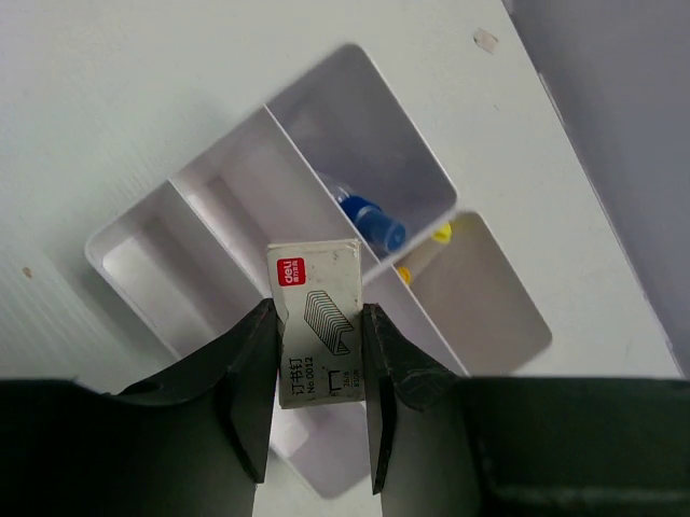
how far away is the spot at [251, 443] from the camera in this shot
(Unit: cm) Reply in plain English. 10.2 cm, roughly.
Which one is closer to the lens, the spot at [293, 27] or the spot at [666, 277], in this image? Reply in plain English. That's the spot at [293, 27].
I'd like the distance from the camera to the spot at [155, 289]. (Unit: cm) Reply in plain English. About 26.5 cm from the camera.
